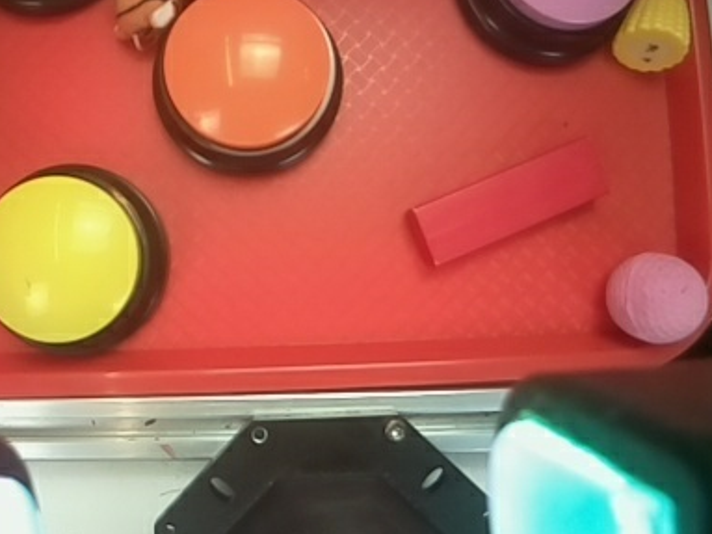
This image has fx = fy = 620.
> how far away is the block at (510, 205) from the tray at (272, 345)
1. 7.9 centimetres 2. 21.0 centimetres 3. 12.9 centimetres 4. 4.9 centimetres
3
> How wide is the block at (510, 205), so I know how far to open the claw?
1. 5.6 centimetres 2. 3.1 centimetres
2
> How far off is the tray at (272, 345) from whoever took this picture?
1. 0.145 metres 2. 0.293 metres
2
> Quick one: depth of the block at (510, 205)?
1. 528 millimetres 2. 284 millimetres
2
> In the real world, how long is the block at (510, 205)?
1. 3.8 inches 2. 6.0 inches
1
